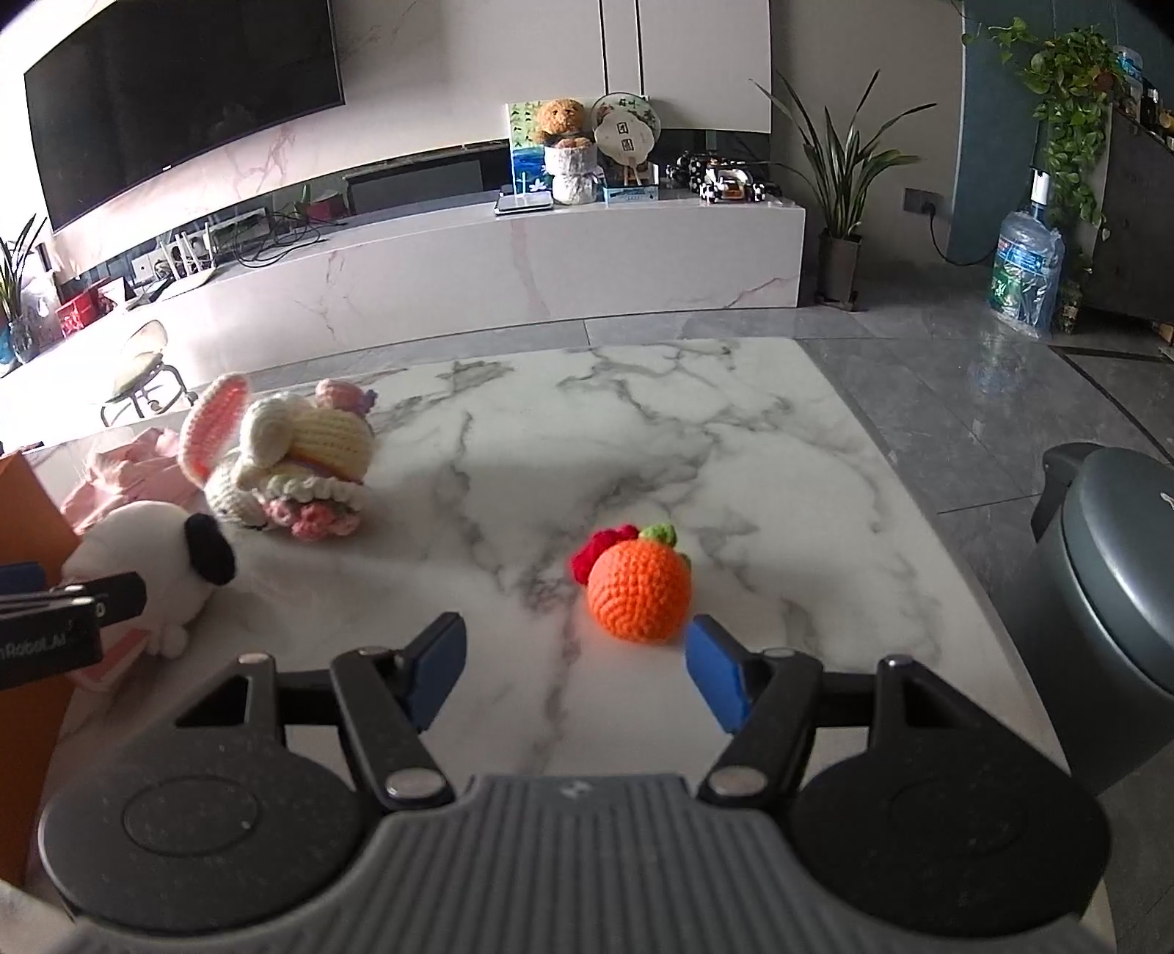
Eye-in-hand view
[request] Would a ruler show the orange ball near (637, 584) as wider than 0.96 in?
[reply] yes
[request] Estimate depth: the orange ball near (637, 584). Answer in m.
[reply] Looks like 0.203 m.
